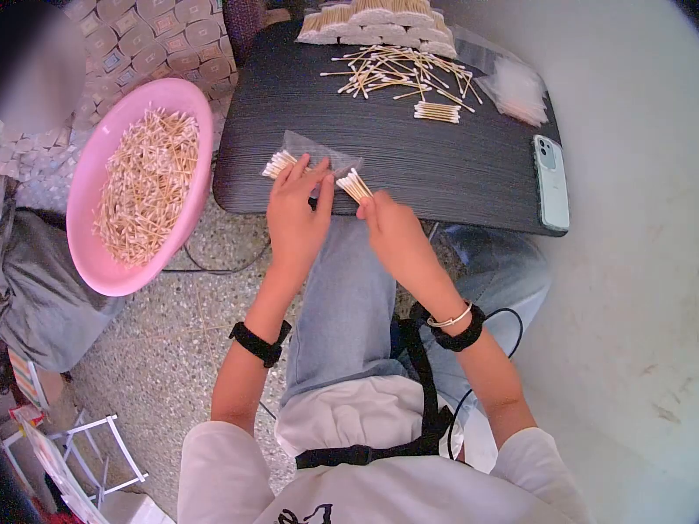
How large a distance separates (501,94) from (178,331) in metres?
1.11

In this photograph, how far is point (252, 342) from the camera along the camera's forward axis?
0.960 ft

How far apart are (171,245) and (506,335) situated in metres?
0.56

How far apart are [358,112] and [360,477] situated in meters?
0.45

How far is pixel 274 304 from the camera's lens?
28.9 cm

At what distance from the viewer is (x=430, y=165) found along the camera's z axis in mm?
338

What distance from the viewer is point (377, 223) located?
0.903ft

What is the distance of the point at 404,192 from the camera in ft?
1.09

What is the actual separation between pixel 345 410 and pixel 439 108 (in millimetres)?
471

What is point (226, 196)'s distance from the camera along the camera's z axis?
334mm

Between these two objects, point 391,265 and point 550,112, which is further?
point 550,112

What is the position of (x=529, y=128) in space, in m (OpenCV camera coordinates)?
(0.304, -0.239, 0.342)

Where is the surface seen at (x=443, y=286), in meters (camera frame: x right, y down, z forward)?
(0.096, 0.024, 0.260)

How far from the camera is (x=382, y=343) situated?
1.350 ft

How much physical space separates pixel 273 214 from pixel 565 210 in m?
0.46

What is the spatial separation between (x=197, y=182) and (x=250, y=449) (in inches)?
12.25

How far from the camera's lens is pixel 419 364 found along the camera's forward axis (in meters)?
0.44

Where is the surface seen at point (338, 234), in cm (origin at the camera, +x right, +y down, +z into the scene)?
(-1.6, -3.8, 37.4)

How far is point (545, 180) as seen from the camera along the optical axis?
1.120 ft
